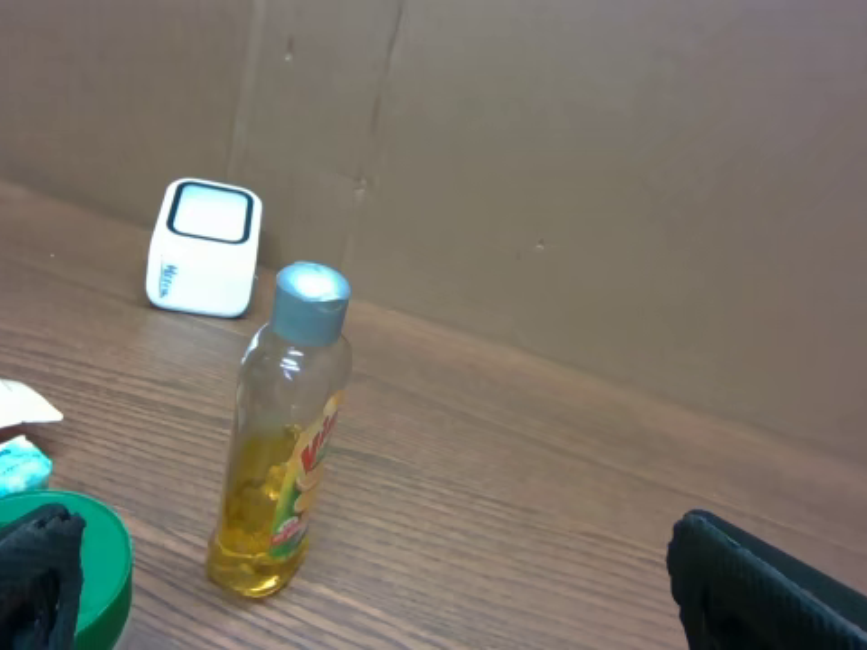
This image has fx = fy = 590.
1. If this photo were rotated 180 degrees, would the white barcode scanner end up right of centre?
yes
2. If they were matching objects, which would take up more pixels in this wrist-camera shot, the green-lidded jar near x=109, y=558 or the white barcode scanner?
the green-lidded jar
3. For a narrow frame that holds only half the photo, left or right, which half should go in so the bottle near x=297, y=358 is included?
left
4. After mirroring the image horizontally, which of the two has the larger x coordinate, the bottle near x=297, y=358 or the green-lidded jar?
the green-lidded jar
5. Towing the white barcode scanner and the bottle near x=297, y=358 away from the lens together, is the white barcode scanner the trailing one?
no
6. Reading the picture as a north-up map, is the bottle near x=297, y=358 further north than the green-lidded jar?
yes
